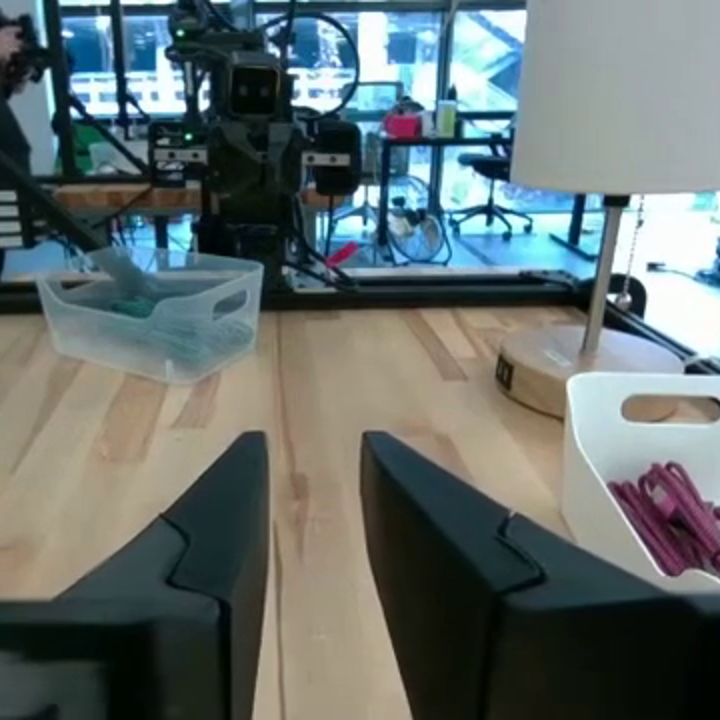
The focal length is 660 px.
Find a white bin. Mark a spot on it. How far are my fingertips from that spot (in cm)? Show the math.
Where the fingertips would meet: at (327, 470), depth: about 10.9 cm
White bin: at (175, 343), depth: about 56.6 cm
Forward = object depth - fingertip depth = 56.6 - 10.9 = 45.7 cm
Right of the fingertips: about -8.8 cm
Down from the fingertips: about -3.2 cm
Straight-line distance = sqrt(forward^2 + right^2 + down^2) = sqrt(45.7^2 + (-8.8)^2 + (-3.2)^2) = 46.6 cm
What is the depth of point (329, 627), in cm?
31.4
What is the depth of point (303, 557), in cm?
36.0
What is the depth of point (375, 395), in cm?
54.8
